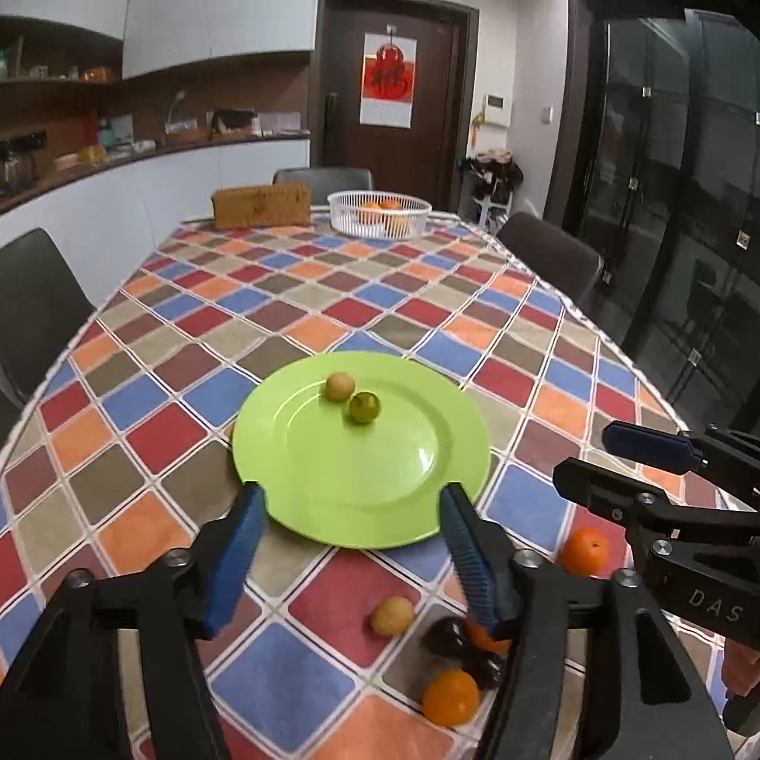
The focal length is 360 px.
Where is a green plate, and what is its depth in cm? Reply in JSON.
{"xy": [341, 481], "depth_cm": 28.1}
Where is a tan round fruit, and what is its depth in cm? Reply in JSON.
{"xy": [393, 615], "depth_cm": 18.6}
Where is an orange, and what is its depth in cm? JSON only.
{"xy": [584, 552], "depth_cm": 20.7}
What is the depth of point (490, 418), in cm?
34.9
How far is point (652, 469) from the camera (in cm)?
29.7
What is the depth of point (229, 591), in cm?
7.8
